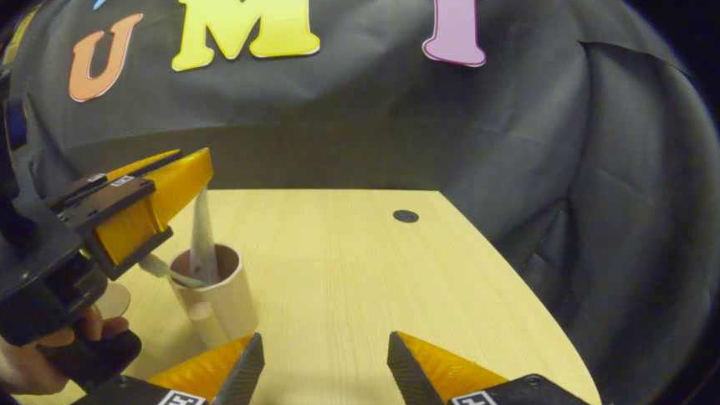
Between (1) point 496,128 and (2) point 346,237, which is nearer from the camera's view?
(2) point 346,237

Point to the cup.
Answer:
[214,290]

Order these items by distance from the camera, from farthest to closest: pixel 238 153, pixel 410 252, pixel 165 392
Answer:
pixel 238 153, pixel 410 252, pixel 165 392

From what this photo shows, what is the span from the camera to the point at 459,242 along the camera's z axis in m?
0.46

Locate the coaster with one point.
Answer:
[114, 300]

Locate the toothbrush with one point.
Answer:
(164,271)

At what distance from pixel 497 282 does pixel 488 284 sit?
0.02 metres

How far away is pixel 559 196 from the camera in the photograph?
63.5 centimetres

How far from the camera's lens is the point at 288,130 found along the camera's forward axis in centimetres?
54.5

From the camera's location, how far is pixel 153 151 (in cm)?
50.6

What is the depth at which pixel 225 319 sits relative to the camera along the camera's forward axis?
0.20 meters

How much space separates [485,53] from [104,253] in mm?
702

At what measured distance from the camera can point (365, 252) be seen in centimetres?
41.2

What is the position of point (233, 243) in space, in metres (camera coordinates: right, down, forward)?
(-0.205, 0.073, 0.401)

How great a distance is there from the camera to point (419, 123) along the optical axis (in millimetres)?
567

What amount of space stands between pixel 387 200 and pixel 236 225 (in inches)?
12.94

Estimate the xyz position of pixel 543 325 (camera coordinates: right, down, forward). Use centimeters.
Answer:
(26.0, 17.9, 26.8)

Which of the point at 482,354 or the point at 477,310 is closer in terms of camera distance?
the point at 482,354

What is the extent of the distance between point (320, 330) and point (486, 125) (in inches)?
23.21

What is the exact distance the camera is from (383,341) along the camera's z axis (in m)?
0.25
